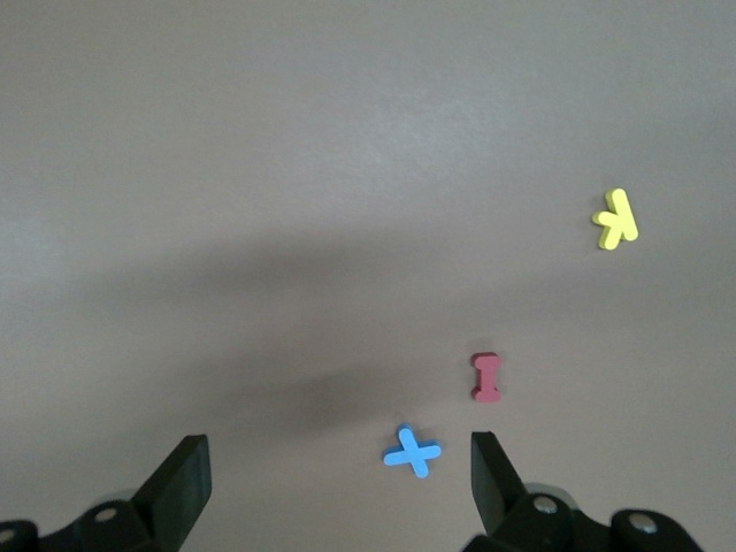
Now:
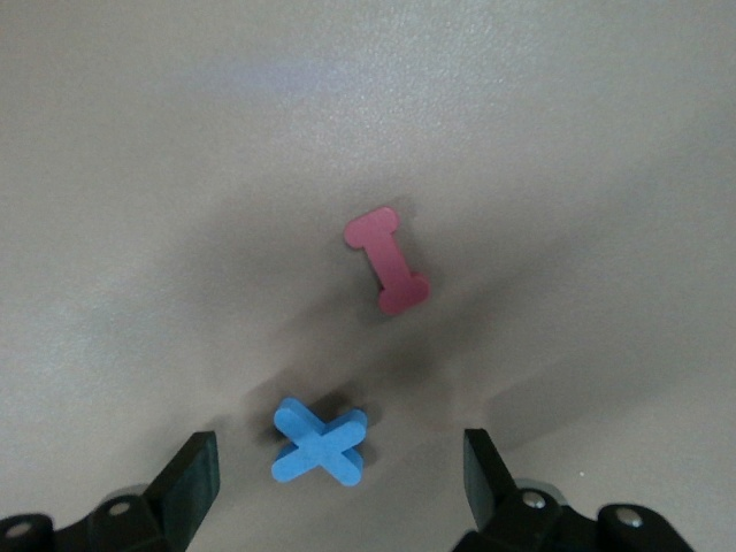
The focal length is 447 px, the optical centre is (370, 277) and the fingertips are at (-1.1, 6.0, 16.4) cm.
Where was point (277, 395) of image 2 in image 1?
[402, 420]
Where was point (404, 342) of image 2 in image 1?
[475, 415]
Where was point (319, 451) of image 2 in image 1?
[413, 455]
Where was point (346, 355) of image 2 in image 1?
[445, 412]
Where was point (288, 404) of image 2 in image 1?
[407, 426]
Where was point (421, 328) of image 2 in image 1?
[490, 412]
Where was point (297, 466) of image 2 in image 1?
[398, 459]
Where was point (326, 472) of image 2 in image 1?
[411, 466]
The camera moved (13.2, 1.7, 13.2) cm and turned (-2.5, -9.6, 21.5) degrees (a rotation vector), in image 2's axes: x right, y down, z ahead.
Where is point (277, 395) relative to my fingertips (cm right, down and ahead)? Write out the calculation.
Same point in image 1: (402, 420)
Lens distortion: small
Without the rotation = (402, 420) rotated by (2.5, 9.6, -21.5) degrees = (525, 368)
Disparity in x = 525 - 277 = 248 px
Pixels from centre = 525 - 370 = 155 px
Depth = (focal length * move right - pixels from centre * move ahead) / disparity = (447 * 13.2 - 155 * 13.2) / 248 = (5900.4 - 2046) / 248 = 3854.4 / 248 = 15.5 cm
Right of the camera = (x - centre x) * depth / focal length = (277 - 370) * 15.5 / 447 = -3.2 cm
Down from the camera = (y - centre y) * depth / focal length = (395 - 277) * 15.5 / 447 = 4.1 cm
Offset = (right, down, depth) - fingertips = (-3.2, 4.1, 15.5) - (-1.1, 6.0, 16.4) = (-2.1, -1.9, -0.9) cm
Between the fingers? no
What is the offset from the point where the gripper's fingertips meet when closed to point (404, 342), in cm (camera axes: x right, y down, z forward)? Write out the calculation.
Same point in image 1: (475, 415)
Lens distortion: small
Without the rotation = (475, 415) rotated by (2.5, 9.6, -21.5) degrees = (598, 338)
Disparity in x = 598 - 404 = 194 px
Pixels from centre = 598 - 370 = 228 px
Depth = (focal length * move right - pixels from centre * move ahead) / disparity = (447 * 13.2 - 228 * 13.2) / 194 = (5900.4 - 3009.6) / 194 = 2890.8 / 194 = 14.9 cm
Right of the camera = (x - centre x) * depth / focal length = (404 - 370) * 14.9 / 447 = 1.1 cm
Down from the camera = (y - centre y) * depth / focal length = (342 - 277) * 14.9 / 447 = 2.2 cm
Offset = (right, down, depth) - fingertips = (1.1, 2.2, 14.9) - (-1.1, 6.0, 16.4) = (2.2, -3.8, -1.5) cm
Between the fingers? no
